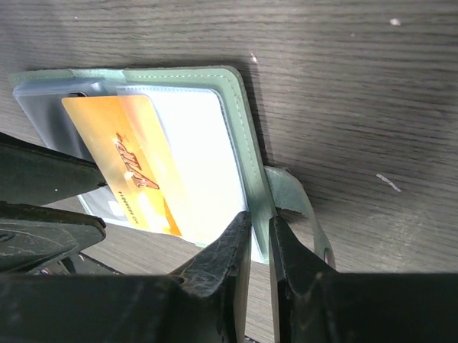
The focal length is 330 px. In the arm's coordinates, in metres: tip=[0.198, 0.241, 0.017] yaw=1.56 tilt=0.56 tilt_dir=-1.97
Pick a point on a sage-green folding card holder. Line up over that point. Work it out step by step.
Sage-green folding card holder: at (274, 190)
Spot straight below the gripper: (259, 221)
Offset right in the image ≈ 0.007 m
Offset up in the image ≈ 0.019 m
Image right, in the arm's axes = (cos(yaw), sin(yaw)) = (cos(1.56), sin(1.56)) = (0.011, 1.000)
Image up, in the arm's axes = (-sin(yaw), cos(yaw)) = (-1.000, 0.011)
Move = offset right · image right + offset up · image up = 0.007 · (0.011, 1.000) + 0.019 · (-1.000, 0.011) = (-0.019, 0.007) m
Target = tip + move = (0.198, 0.241) + (-0.019, 0.007) = (0.179, 0.248) m
Length of the move = √((-0.019)² + 0.007²) = 0.02025 m
Lined up already (within 0.02 m)? 0.02025 ≥ 0.02, so no
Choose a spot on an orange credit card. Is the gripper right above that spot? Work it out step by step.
Orange credit card: at (96, 112)
Spot straight below the gripper: (259, 221)
Offset right in the image ≈ -0.079 m
Offset up in the image ≈ 0.038 m
Image right, in the arm's axes = (cos(yaw), sin(yaw)) = (cos(1.56), sin(1.56)) = (0.011, 1.000)
Image up, in the arm's axes = (-sin(yaw), cos(yaw)) = (-1.000, 0.011)
Move = offset right · image right + offset up · image up = -0.079 · (0.011, 1.000) + 0.038 · (-1.000, 0.011) = (-0.039, -0.079) m
Target = tip + move = (0.198, 0.241) + (-0.039, -0.079) = (0.159, 0.162) m
Length of the move = √((-0.039)² + (-0.079)²) = 0.088 m
Lined up (within 0.02 m)? 0.088 ≥ 0.02, so no
